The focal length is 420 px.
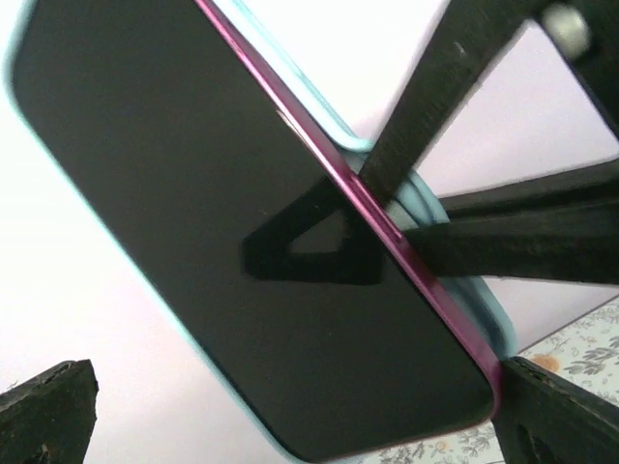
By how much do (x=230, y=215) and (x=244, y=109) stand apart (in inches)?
1.05

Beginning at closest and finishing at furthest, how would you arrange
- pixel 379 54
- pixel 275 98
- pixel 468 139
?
1. pixel 275 98
2. pixel 379 54
3. pixel 468 139

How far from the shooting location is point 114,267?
356 millimetres

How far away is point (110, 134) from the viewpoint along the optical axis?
108mm

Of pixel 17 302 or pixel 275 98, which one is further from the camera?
pixel 17 302

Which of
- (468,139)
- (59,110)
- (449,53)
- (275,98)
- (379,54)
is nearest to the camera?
(449,53)

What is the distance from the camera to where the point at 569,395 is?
0.239 feet

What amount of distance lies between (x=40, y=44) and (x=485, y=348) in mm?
132

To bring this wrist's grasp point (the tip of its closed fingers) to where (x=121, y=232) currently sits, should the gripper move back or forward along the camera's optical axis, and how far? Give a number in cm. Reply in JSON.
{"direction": "forward", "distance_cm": 2.8}

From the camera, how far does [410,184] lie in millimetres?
91

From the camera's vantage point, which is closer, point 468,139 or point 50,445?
point 50,445

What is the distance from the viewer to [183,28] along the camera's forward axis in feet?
0.28

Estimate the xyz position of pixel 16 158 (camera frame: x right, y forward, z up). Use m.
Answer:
(-0.224, 0.305, 0.057)

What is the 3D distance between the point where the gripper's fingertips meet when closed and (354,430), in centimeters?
3.4

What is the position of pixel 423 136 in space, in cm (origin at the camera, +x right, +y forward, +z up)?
(2.0, 7.7, 1.7)

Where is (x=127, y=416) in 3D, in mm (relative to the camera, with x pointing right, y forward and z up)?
(-185, 410, -186)

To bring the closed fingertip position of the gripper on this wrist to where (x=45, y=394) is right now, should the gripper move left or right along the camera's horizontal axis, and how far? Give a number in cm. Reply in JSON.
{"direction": "left", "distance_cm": 4.4}

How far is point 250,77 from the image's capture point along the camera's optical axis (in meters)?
0.09

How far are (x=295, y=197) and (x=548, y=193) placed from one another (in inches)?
2.06

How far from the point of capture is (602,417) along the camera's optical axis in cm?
6.6

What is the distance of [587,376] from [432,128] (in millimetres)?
455

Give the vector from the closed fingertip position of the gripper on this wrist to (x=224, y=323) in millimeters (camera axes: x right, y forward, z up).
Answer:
(-20, 24, 8)

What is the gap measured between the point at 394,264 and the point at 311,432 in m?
0.06

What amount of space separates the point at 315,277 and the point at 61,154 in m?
0.09

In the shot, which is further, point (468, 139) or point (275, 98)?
point (468, 139)

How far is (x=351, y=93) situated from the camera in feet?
1.15

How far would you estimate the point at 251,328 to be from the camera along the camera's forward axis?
116 mm
